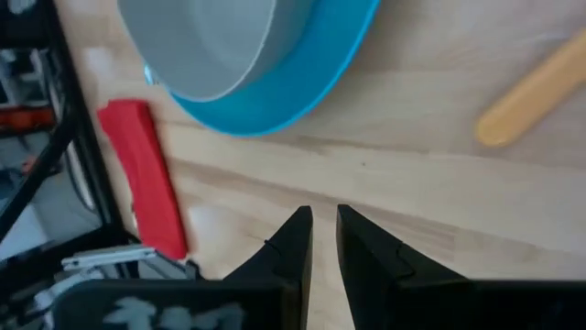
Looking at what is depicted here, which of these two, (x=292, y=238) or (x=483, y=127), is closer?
(x=292, y=238)

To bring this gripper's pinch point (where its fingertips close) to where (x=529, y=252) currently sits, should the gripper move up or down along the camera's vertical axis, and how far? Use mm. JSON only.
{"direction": "down", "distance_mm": 28}

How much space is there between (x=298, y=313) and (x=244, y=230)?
0.277 metres

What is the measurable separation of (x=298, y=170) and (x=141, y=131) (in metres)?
0.237

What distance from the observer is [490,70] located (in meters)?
0.148

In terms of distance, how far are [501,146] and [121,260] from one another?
56.3 centimetres

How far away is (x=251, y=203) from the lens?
0.997ft

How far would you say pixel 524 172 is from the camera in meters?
0.153

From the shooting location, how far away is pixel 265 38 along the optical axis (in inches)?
5.72

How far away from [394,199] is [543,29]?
4.63 inches

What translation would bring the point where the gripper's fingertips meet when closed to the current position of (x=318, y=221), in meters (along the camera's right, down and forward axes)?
(0.009, 0.028, 0.143)

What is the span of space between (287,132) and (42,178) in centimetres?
45.5

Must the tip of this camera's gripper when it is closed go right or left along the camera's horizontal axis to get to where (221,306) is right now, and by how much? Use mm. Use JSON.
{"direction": "left", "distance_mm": 19}

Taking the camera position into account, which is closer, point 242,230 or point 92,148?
point 242,230

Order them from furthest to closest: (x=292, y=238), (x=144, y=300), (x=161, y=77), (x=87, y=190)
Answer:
(x=87, y=190) > (x=161, y=77) > (x=292, y=238) > (x=144, y=300)

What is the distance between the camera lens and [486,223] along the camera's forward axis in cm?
16.9

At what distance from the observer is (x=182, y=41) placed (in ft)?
0.773

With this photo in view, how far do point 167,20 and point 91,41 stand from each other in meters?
0.257

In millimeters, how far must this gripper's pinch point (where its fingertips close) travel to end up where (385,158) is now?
103

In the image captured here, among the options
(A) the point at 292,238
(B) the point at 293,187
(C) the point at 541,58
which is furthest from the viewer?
(B) the point at 293,187

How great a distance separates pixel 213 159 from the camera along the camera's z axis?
1.043 ft

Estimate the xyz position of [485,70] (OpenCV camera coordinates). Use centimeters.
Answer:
(9.7, -4.9, 14.9)

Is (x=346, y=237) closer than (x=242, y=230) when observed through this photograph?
Yes

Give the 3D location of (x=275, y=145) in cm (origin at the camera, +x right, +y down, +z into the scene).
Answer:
(-1.7, -1.8, 25.5)

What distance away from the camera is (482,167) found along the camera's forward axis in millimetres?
162

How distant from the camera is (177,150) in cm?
35.9

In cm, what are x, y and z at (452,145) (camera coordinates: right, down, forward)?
(9.0, -1.2, 16.8)
